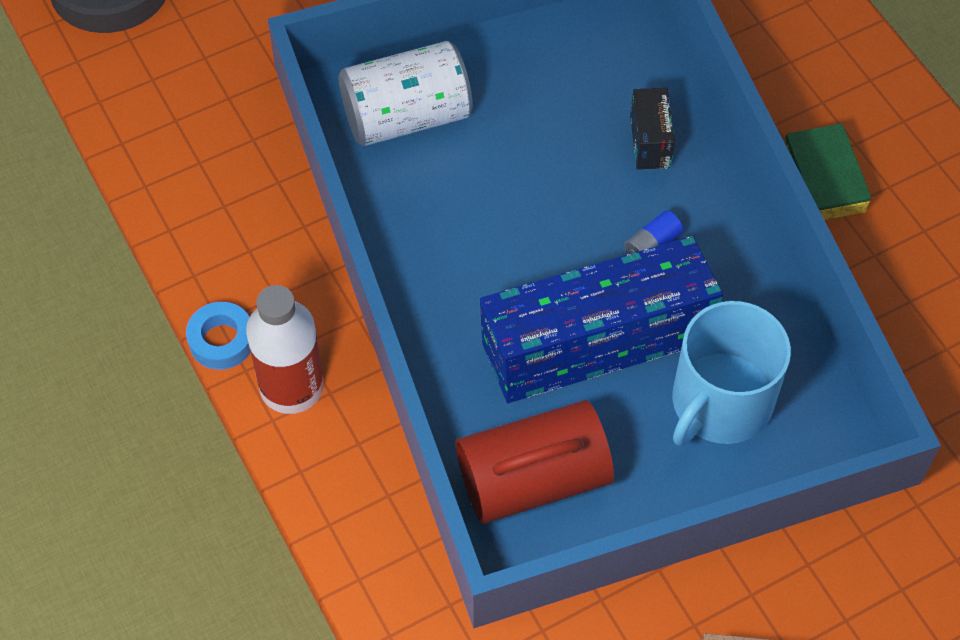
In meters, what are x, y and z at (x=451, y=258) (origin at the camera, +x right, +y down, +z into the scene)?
(-0.026, -0.056, 1.611)

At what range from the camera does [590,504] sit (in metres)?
1.491

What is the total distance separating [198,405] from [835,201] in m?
0.993

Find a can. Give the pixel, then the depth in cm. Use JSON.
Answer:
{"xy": [405, 93], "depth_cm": 161.9}

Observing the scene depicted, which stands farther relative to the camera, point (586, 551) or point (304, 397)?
point (304, 397)

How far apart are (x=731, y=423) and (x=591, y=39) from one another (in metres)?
0.450

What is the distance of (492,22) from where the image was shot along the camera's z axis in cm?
174.5

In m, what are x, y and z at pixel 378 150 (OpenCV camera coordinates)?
(-0.095, -0.159, 1.669)

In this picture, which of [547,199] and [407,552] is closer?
[407,552]

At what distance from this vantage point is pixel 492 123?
1.685m

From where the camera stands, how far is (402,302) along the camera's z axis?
1588 millimetres

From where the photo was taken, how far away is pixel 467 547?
1.395 metres

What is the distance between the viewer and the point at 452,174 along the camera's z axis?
165.6 cm

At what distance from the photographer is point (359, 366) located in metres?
1.559

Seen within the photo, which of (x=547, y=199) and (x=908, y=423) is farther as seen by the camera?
(x=547, y=199)

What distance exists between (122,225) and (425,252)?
281mm

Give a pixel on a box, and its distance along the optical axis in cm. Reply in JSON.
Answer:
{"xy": [595, 318], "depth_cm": 149.5}

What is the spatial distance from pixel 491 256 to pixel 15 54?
4.034ft

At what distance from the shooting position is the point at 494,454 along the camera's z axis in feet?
4.702
